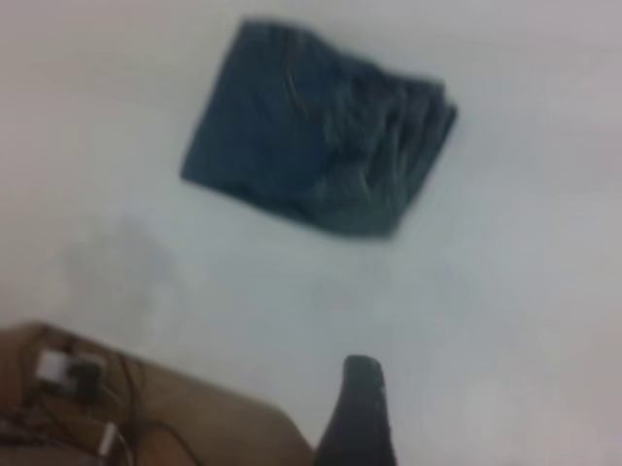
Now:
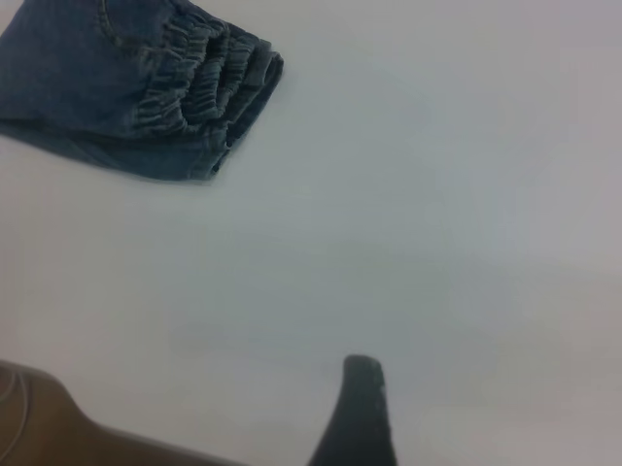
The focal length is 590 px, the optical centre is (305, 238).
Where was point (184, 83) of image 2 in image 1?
[366, 157]
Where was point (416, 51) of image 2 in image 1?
[604, 76]
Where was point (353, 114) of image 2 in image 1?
[532, 160]
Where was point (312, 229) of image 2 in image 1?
[491, 294]
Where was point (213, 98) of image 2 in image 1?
[392, 165]
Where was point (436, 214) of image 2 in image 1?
[620, 279]
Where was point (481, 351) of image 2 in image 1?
out of view
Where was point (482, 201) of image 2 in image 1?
out of view
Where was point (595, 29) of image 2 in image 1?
out of view
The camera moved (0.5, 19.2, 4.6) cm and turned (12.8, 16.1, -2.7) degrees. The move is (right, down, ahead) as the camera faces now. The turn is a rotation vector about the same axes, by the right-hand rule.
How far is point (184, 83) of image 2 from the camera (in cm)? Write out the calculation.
Match in image 1: (366, 157)
Lens distortion: small
With the camera's turn undone = (366, 157) rotated by (-12.8, -16.1, 2.7) degrees = (199, 289)
Shift in y = 289 − 83 = 206 px
Pixels from centre = 289 − 238 = 51 px
Depth = (focal length × move down − pixels from centre × move ahead) ÷ shift = (590 × 19.2 − 51 × 4.6) ÷ 206 = (11328 − 234.6) ÷ 206 = 11093.4 ÷ 206 = 53.9 cm
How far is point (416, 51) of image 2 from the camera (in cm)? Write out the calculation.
Match in image 1: (604, 76)
Lens distortion: small
With the camera's turn undone = (604, 76) rotated by (-12.8, -16.1, 2.7) degrees = (414, 229)
Shift in y = 229 − 51 = 178 px
Pixels from centre = 229 − 238 = -9 px
Depth = (focal length × move down − pixels from centre × move ahead) ÷ shift = (590 × 19.2 − (-9) × 4.6) ÷ 178 = (11328 − (-41.4)) ÷ 178 = 11369.4 ÷ 178 = 63.9 cm
